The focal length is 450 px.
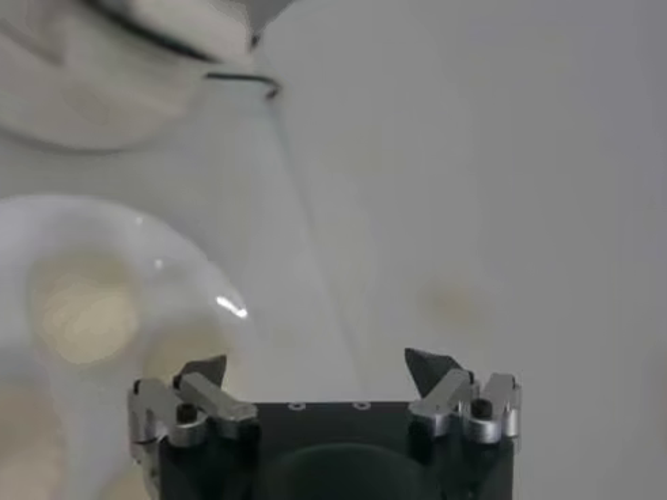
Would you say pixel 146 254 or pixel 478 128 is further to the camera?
pixel 478 128

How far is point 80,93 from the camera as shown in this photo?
0.291 m

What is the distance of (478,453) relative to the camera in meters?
0.146

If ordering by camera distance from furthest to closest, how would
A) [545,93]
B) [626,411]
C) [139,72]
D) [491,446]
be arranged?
1. [545,93]
2. [626,411]
3. [139,72]
4. [491,446]

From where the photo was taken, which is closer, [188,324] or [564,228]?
[188,324]

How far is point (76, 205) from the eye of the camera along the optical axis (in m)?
0.318

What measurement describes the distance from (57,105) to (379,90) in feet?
1.254

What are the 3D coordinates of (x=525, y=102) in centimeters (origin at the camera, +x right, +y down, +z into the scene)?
(19.8, -15.3, 48.3)

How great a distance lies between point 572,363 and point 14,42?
0.525 m

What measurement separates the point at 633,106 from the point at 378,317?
1.102 ft

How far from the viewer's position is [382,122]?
56.7cm

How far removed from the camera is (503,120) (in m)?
0.494

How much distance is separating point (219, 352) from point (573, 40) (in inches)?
17.99

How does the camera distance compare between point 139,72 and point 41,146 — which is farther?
point 41,146

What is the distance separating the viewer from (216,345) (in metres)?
0.393

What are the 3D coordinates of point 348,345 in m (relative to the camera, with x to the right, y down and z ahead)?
(0.018, 0.122, 0.572)

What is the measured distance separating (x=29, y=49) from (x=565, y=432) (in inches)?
21.64

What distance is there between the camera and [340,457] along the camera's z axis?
0.135 metres

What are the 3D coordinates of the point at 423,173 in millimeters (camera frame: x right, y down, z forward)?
(104, -90, 538)

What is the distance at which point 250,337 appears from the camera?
41.6cm

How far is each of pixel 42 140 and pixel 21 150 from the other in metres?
0.018

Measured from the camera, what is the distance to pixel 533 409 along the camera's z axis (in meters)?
0.473

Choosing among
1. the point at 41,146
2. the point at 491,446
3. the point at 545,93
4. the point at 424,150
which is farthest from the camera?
the point at 424,150
